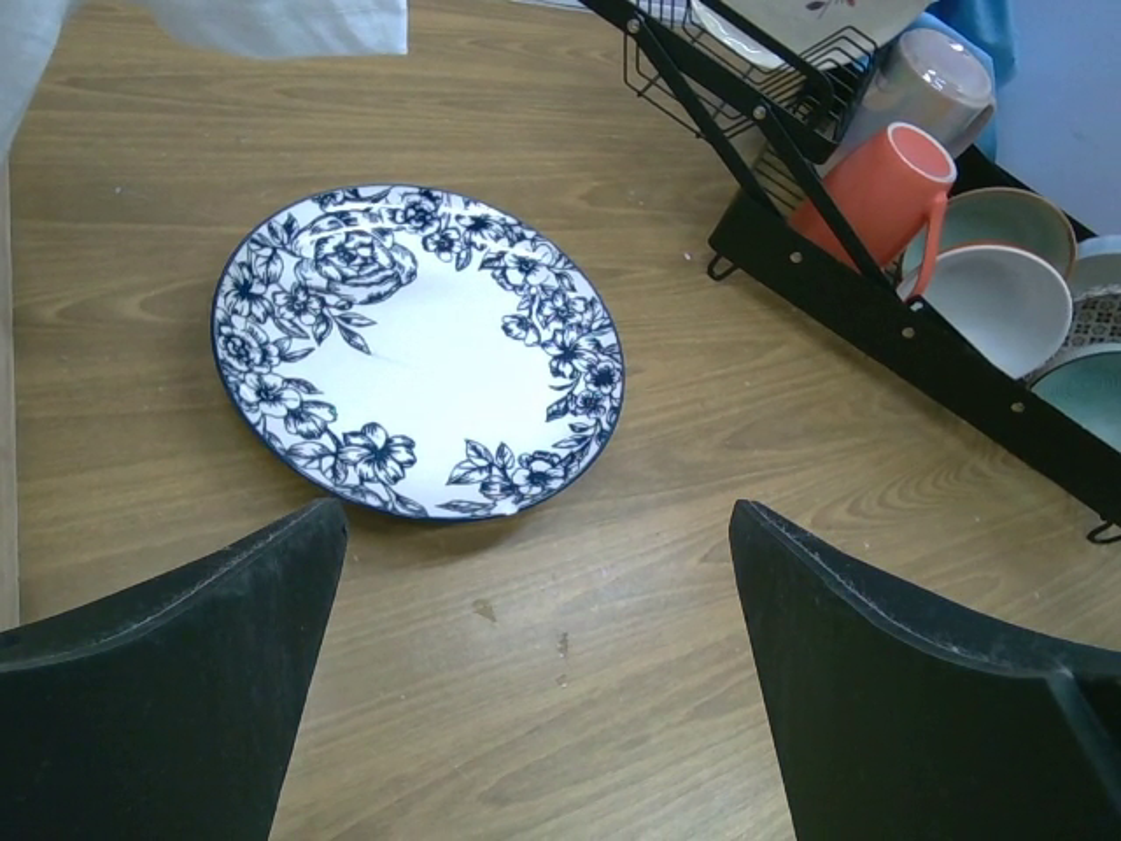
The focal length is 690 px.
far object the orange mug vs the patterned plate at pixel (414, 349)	the orange mug
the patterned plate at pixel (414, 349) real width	212 mm
